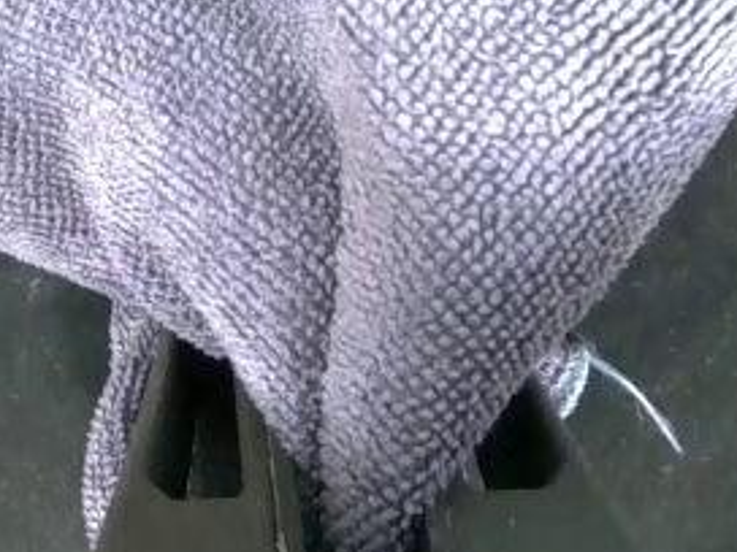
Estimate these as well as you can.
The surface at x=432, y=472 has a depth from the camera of 9 cm.
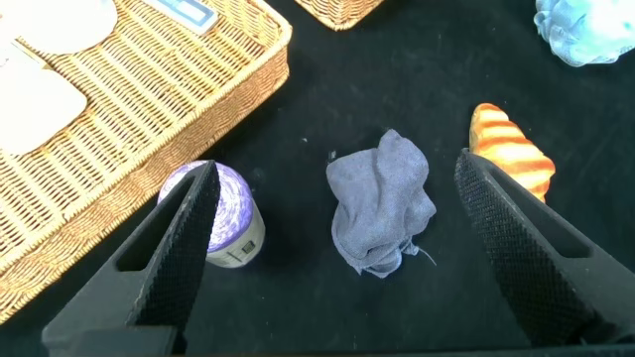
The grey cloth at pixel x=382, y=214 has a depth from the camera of 27 cm.
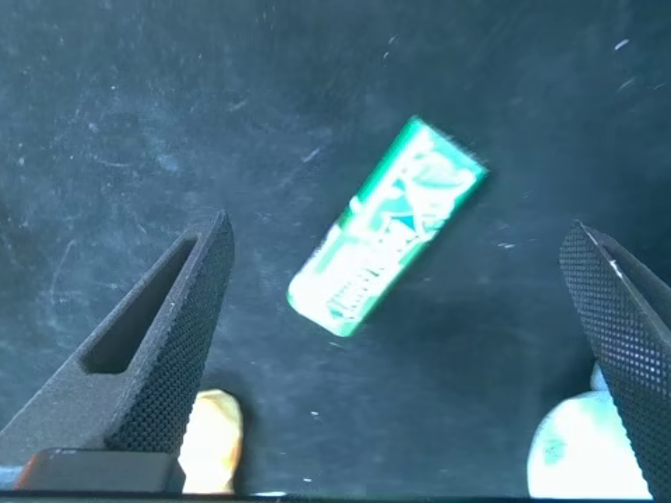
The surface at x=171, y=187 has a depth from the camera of 17 cm.
